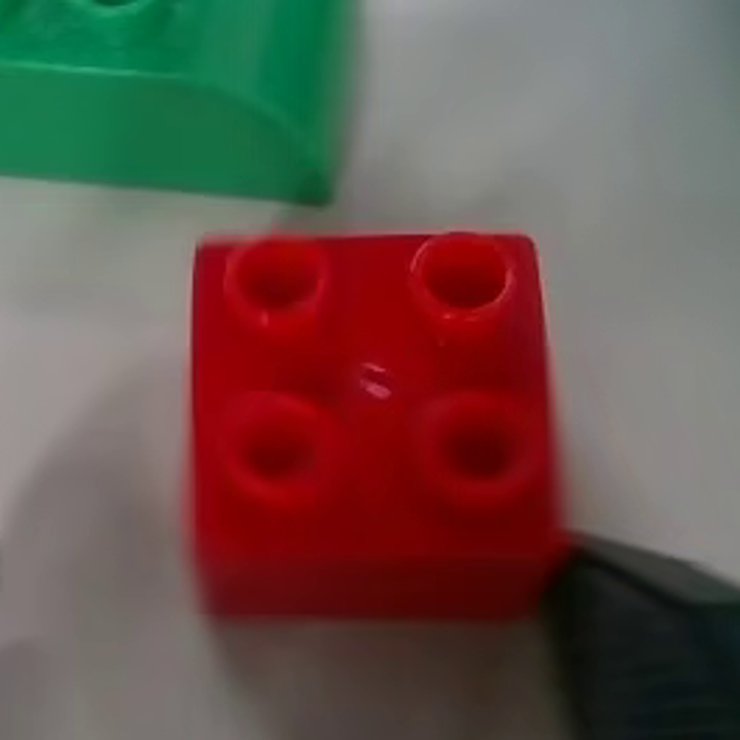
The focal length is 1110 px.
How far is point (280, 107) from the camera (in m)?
0.11
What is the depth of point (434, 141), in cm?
12.4
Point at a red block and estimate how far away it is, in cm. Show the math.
Location: (372, 423)
Opposite edges: (379, 238), (379, 615)
Span in the image = 615 - 238 = 377 px
True span: about 3.3 cm
Distance = focal length * true span / span in the image = 1110 * 3.3 / 377 = 9.7 cm
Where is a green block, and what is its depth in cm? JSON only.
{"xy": [129, 20], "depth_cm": 11.1}
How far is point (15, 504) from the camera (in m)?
0.11
